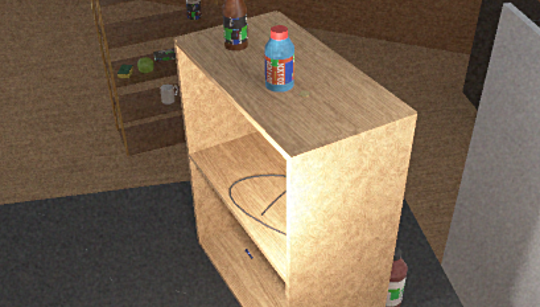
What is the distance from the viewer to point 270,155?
1.479 metres

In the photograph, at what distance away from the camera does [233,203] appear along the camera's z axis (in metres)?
1.344

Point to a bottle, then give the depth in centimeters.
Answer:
[235,20], 123.5 centimeters

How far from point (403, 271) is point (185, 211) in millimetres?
656

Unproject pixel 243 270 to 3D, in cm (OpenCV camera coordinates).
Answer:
(-6.7, 29.4, 157.6)

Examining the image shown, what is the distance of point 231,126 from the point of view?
1.509m

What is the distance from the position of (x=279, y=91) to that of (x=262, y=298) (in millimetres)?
582

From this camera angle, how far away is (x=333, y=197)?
1.090 m

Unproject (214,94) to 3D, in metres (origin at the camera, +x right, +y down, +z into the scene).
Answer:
(-0.125, -0.132, 1.436)

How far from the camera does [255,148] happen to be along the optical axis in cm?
150.1

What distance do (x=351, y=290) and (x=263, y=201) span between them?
0.261 metres

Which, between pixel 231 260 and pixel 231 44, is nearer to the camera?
pixel 231 44

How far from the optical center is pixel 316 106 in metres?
1.105

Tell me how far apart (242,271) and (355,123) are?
2.143ft

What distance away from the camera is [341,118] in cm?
107.4

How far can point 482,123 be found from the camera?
1936mm
